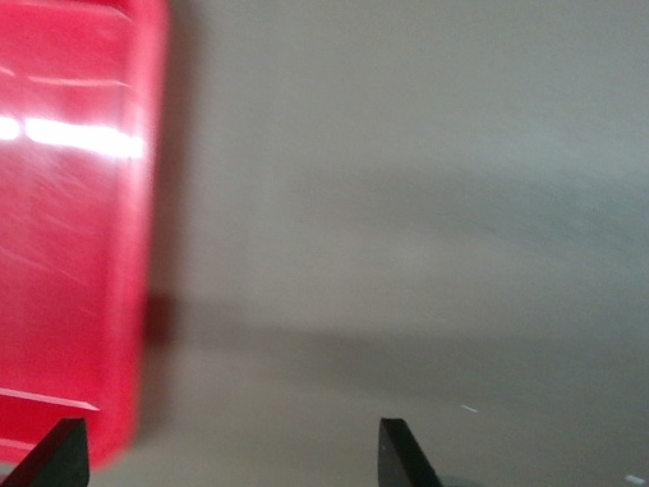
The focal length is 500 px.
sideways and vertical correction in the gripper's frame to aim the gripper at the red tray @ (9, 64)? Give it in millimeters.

left: 122 mm; up: 155 mm

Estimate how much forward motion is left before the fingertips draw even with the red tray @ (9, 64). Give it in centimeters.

~10.3 cm

